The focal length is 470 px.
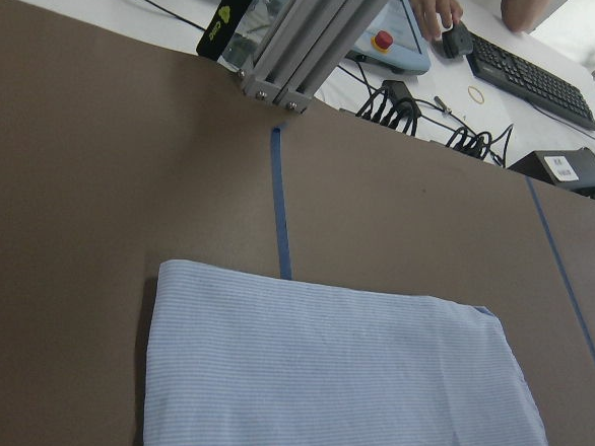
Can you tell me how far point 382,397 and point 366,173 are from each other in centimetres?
21.9

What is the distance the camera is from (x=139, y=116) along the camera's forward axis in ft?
1.199

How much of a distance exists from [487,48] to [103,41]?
911 millimetres

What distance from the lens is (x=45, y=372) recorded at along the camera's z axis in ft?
0.818

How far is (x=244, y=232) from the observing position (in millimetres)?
362

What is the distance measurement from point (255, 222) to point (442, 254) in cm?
21.0

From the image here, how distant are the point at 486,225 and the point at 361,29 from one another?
0.281 m

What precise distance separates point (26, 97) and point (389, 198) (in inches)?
12.75

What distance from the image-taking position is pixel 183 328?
0.983ft

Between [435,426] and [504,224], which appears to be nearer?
[435,426]

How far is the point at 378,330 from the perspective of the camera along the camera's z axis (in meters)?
0.382

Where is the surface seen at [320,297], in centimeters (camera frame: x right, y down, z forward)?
(1.8, 5.8, 36.6)

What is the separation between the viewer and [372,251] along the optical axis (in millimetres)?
426

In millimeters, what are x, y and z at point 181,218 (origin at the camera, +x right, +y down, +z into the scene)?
(-84, -3, 340)

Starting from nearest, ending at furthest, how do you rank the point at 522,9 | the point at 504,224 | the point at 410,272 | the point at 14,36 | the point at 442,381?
the point at 14,36 → the point at 442,381 → the point at 410,272 → the point at 504,224 → the point at 522,9

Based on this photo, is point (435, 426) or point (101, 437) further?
point (435, 426)

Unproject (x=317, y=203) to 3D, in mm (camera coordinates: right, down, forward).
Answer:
(17, -17, 419)

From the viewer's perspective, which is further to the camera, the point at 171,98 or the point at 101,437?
the point at 171,98

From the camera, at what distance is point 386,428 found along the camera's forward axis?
34.0 cm

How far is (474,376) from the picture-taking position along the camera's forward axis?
1.354ft

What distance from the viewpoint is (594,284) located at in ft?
2.019

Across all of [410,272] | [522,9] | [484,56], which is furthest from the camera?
[522,9]

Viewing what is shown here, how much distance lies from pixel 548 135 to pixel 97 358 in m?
1.041
